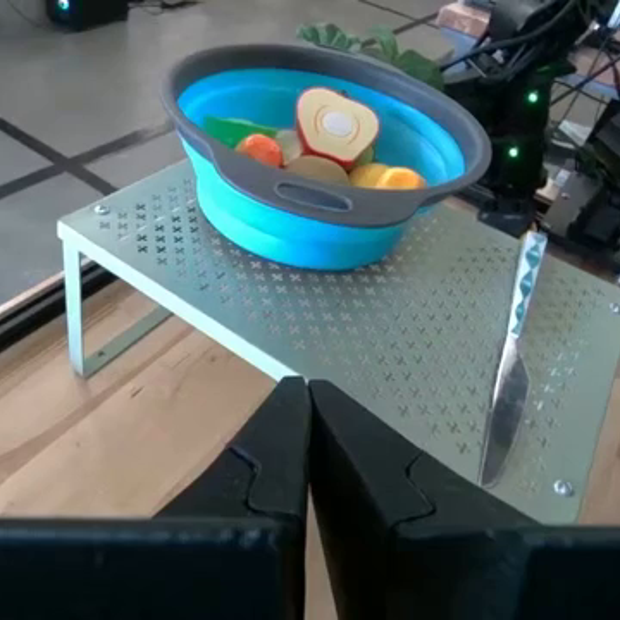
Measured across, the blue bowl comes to 146 mm.
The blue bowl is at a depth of 251 mm.
